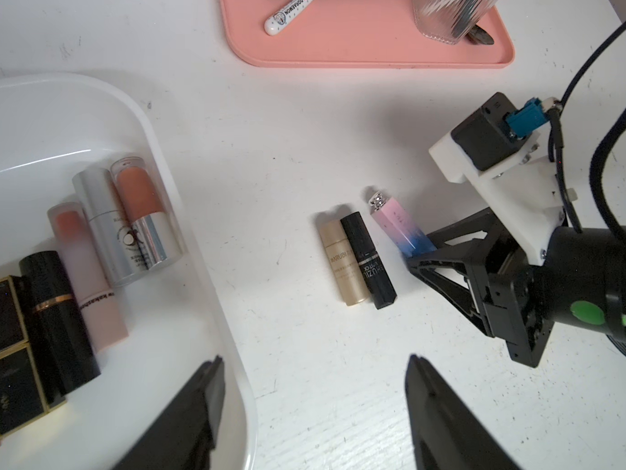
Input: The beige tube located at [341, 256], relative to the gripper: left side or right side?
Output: right
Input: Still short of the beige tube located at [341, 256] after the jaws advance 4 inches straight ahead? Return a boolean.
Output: true
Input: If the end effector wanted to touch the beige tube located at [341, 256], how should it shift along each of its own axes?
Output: right by 0.8 inches, down by 2.5 inches and forward by 5.5 inches
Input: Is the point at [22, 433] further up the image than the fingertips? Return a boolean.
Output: false
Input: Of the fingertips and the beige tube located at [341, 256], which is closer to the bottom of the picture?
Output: the fingertips
